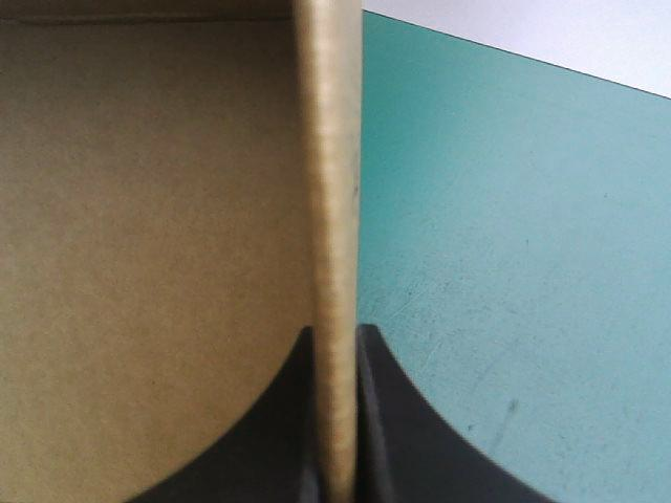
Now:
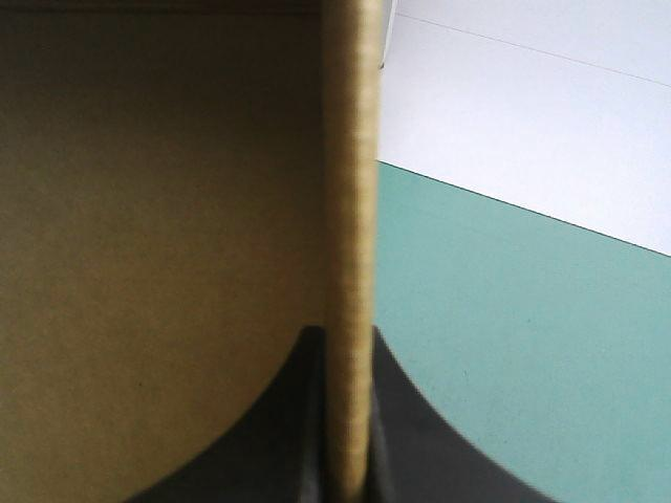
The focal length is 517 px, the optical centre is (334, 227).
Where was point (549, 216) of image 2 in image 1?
[643, 90]
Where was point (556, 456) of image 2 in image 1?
[606, 320]
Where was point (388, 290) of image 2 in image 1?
[450, 164]
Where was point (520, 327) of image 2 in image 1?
[587, 200]
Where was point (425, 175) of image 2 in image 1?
[504, 50]
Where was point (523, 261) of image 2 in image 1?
[602, 135]
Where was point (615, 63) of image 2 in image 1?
out of view
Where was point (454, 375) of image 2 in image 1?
[508, 242]
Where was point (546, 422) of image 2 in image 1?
[601, 289]
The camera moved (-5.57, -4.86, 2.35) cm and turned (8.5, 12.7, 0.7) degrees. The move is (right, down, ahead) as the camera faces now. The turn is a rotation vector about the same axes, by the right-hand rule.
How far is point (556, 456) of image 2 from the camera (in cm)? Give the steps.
In image 1: (606, 320)
Lens distortion: small
With the camera's turn undone = (606, 320) rotated by (-8.5, -12.7, -0.7) degrees = (481, 388)
Parallax in x = 481 - 556 = -75 px
Pixels from centre = 481 - 334 = 147 px
Depth = (focal length * move right - pixels from centre * move ahead) / parallax = (517 * (-5.57) - 147 * 2.35) / (-75) = (-2879.69 - 345.45) / (-75) = -3225.14 / (-75) = 43.0 cm
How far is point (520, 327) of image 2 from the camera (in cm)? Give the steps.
In image 1: (587, 200)
Lens distortion: small
With the camera's turn undone = (587, 200) rotated by (-8.5, -12.7, -0.7) degrees = (457, 274)
Parallax in x = 457 - 520 = -63 px
Pixels from centre = 457 - 334 = 123 px
Depth = (focal length * move right - pixels from centre * move ahead) / parallax = (517 * (-5.57) - 123 * 2.35) / (-63) = (-2879.69 - 289.05) / (-63) = -3168.74 / (-63) = 50.3 cm
